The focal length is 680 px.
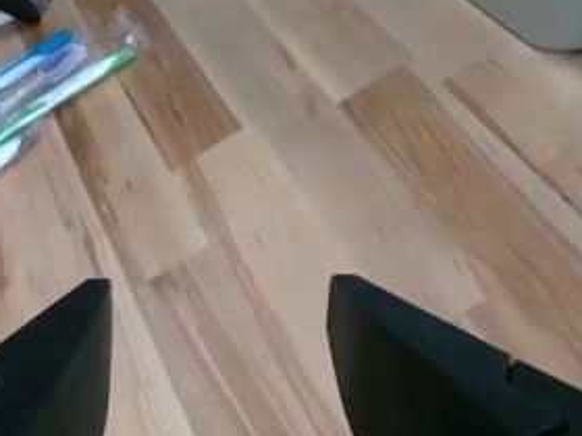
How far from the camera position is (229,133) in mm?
344

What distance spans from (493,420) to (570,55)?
11.37 inches

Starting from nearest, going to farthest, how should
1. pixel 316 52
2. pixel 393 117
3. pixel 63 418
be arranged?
pixel 63 418 < pixel 393 117 < pixel 316 52

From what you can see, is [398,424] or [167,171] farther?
[167,171]

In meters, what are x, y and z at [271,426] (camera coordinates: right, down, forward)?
(-0.009, 0.081, 0.268)

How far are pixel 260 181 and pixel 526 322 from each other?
0.418 feet

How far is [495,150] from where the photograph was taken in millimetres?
306

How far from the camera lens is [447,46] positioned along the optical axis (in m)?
0.339

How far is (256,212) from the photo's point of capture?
1.041ft

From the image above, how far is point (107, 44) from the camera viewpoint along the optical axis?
1.314 feet

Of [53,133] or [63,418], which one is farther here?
[53,133]

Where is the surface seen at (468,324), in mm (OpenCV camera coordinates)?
(65, 40, 272)

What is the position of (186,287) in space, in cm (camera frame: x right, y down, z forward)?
(-4.8, 3.2, 30.6)

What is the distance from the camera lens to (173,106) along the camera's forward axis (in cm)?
36.2

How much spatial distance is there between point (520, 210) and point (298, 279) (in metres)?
0.093

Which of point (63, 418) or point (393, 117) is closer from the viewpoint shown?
point (63, 418)

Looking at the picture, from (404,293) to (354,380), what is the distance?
0.188 meters

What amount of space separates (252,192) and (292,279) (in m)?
0.051

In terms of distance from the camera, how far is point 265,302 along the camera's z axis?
294mm

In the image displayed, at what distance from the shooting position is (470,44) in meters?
0.337

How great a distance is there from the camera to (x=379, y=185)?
1.016 feet

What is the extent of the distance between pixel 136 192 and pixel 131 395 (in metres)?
0.105

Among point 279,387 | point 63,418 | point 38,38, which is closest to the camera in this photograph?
point 63,418
